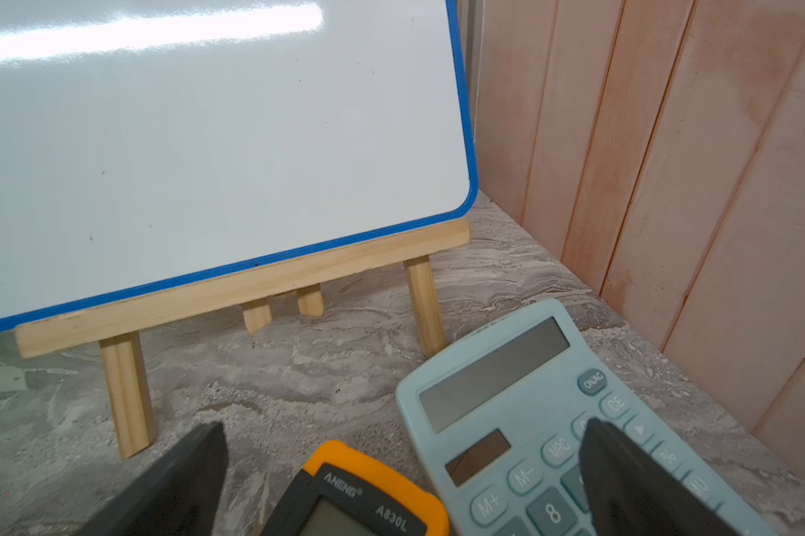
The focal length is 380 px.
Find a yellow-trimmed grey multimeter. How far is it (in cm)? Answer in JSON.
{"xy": [354, 521], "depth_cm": 16.6}
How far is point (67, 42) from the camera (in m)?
0.18
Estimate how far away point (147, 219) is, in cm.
19.8
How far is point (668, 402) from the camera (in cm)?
23.5
